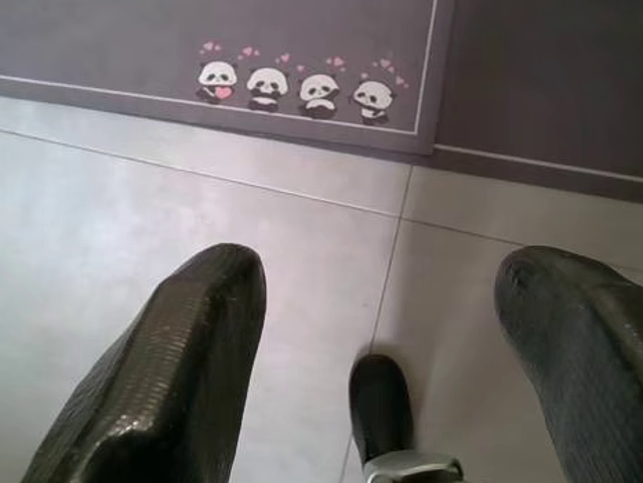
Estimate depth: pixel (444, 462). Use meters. 0.369
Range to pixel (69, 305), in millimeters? 711
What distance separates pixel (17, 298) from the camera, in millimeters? 721
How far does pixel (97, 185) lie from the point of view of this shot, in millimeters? 714
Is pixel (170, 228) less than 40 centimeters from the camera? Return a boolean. false
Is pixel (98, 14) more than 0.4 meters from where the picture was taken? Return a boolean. true
